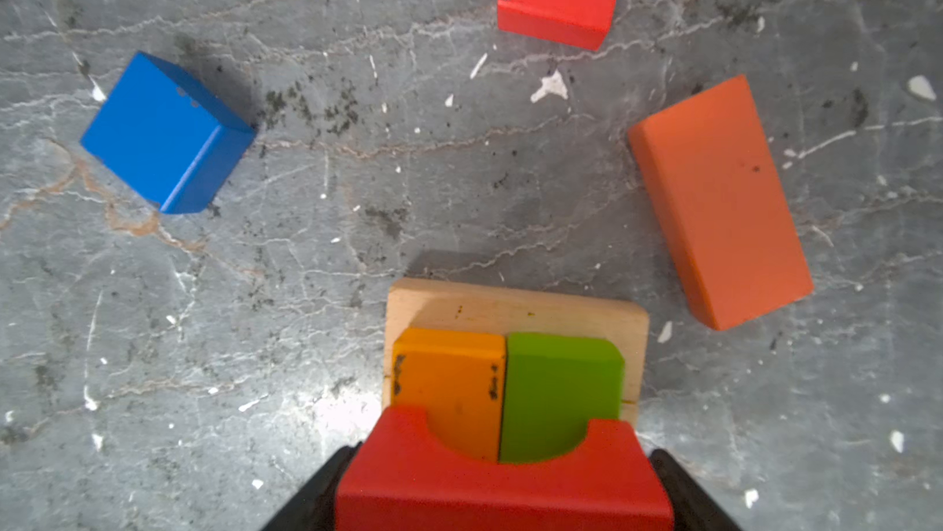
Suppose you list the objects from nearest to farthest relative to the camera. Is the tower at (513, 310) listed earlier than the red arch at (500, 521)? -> no
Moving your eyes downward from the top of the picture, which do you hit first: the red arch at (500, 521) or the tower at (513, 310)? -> the tower
